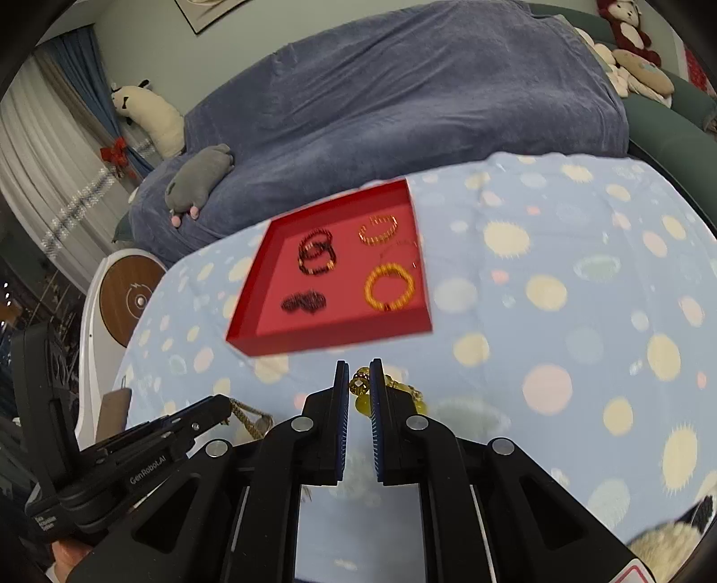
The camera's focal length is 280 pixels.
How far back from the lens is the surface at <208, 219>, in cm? About 102.0 centimetres.
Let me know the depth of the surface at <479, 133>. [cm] About 71.1 centimetres.
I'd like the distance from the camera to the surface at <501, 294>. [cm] About 26.7 centimetres.
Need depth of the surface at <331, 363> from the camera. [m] About 0.295 metres.
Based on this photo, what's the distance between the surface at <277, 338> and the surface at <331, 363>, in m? About 0.067 metres.
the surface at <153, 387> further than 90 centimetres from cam No.
